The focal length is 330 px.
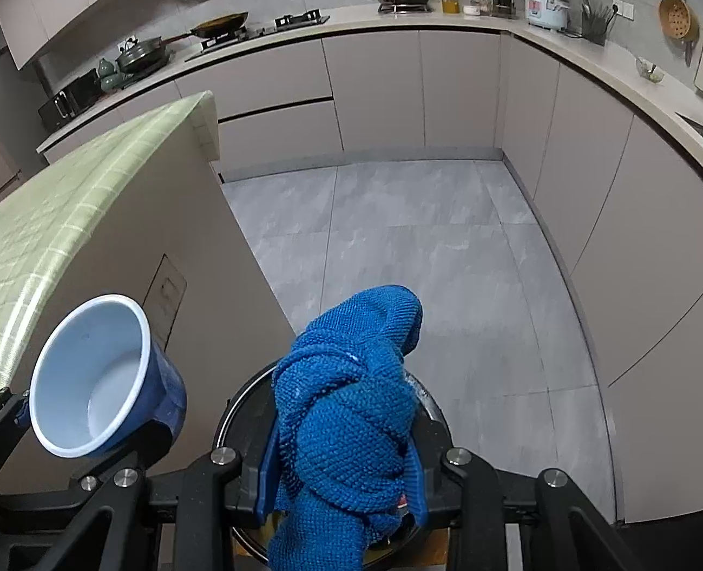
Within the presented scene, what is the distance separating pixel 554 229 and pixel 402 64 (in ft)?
3.237

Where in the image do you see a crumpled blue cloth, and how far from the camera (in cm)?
(351, 421), 8.0 cm

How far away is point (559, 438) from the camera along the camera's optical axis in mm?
800

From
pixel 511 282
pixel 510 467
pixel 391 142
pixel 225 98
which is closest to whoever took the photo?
pixel 510 467

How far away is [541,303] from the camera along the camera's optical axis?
1100 millimetres

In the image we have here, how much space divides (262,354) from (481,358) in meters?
0.690

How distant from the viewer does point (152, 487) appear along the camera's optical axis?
6.0 centimetres

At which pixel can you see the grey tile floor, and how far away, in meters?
(416,237), 1.375 meters

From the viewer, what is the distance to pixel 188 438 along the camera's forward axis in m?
0.442

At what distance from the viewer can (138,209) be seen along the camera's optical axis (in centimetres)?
35.9

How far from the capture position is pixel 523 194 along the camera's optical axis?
144.7 cm

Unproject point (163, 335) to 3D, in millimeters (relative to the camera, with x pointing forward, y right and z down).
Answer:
(424, -274, 69)

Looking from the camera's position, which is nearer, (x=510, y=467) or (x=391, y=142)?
(x=510, y=467)

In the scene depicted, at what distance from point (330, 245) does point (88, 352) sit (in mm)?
1287

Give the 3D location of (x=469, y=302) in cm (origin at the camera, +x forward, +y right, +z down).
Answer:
(114.9, 42.7, 5.9)

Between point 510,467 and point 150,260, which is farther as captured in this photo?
point 510,467

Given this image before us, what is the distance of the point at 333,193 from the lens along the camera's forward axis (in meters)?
1.640

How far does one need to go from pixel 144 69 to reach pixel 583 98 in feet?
7.208

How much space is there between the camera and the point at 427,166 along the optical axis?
169.1 centimetres
